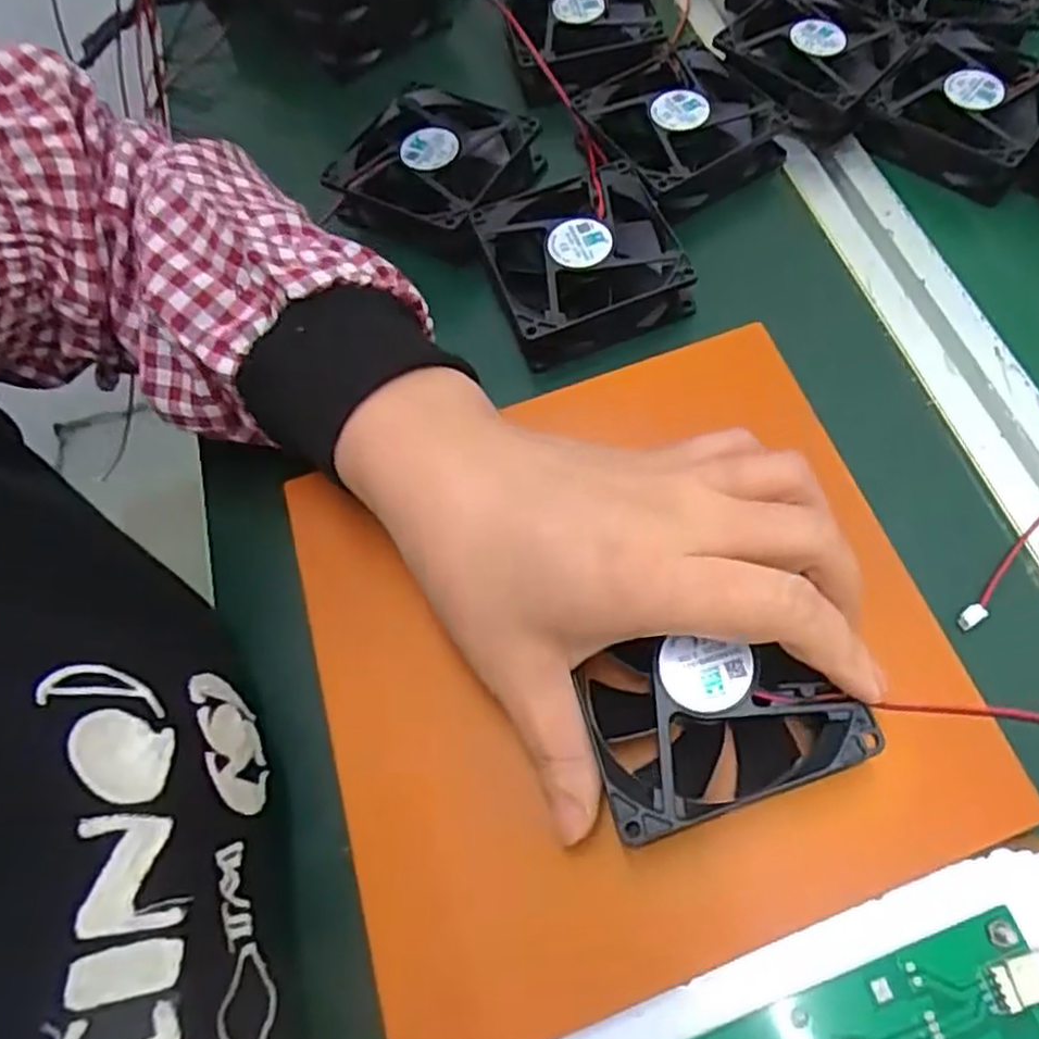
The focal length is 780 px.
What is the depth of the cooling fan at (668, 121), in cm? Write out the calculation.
Edge pixels: (641, 65), (741, 187)
True size ≈ 7.9 cm
Size in pixels = √((741 − 641)² + (187 − 65)²) = 158 px
Depth = focal length × true size ÷ size in pixels = 780 × 7.9 ÷ 158 = 39.0 cm
